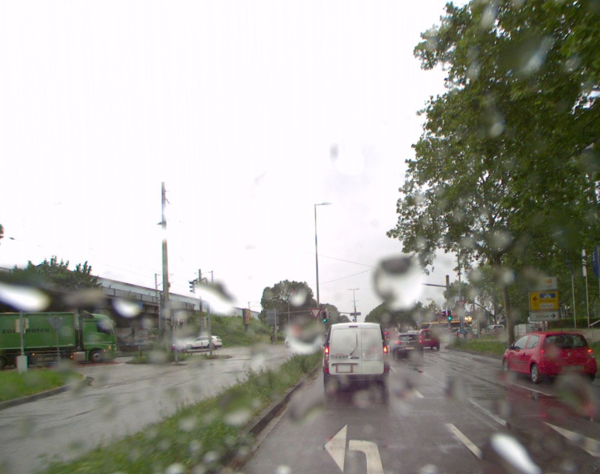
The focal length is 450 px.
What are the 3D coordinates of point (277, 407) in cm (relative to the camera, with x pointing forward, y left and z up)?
(829, 43, -324)

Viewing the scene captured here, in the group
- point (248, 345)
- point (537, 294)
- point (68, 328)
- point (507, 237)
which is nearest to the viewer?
point (537, 294)

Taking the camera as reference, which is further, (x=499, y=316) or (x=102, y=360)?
(x=102, y=360)

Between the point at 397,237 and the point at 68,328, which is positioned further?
the point at 68,328

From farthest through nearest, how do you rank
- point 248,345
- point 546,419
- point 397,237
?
1. point 248,345
2. point 397,237
3. point 546,419

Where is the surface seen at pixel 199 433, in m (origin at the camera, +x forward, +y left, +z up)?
(4.84, 1.13, -2.17)

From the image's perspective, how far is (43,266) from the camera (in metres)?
74.9

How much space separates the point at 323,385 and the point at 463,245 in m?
25.5

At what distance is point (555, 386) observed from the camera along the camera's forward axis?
10.5 metres

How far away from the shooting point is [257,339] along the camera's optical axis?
7717cm

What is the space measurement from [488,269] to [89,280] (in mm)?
73180

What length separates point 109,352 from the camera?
34.5 metres

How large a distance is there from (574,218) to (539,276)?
18.2 feet

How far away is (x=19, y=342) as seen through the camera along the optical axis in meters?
32.0

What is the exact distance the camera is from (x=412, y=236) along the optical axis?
28320 millimetres

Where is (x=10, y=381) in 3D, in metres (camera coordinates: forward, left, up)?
(16.51, 10.31, -5.19)

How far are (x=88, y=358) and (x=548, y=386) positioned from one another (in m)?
32.6

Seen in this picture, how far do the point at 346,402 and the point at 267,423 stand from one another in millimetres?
2442

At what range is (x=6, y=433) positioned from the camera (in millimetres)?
8517

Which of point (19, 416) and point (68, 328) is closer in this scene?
point (19, 416)

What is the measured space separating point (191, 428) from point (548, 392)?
849cm

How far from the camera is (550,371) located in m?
10.8

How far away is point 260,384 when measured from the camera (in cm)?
957
